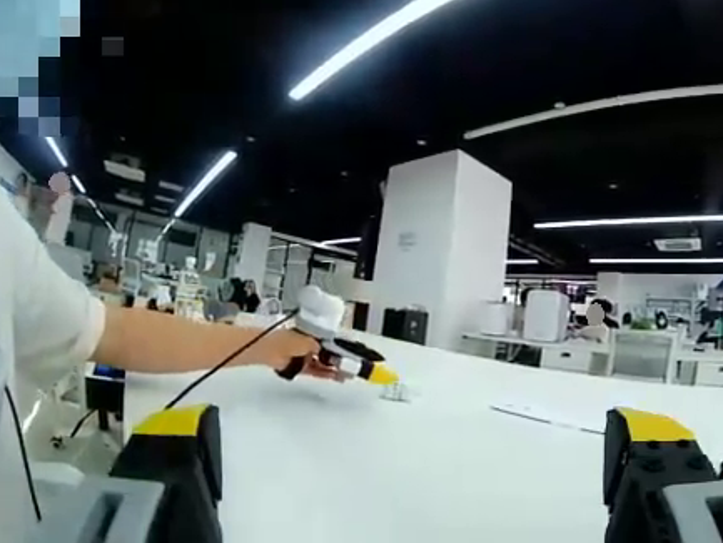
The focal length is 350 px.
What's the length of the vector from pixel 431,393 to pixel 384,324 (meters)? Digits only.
2.66
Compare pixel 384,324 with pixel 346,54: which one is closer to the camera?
pixel 346,54
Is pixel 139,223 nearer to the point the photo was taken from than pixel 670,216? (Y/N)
N.
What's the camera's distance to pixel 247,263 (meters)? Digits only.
5.91
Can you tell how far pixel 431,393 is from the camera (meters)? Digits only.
0.68
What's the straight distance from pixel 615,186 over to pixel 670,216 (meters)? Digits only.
1.24
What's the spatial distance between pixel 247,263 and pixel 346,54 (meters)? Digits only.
4.43
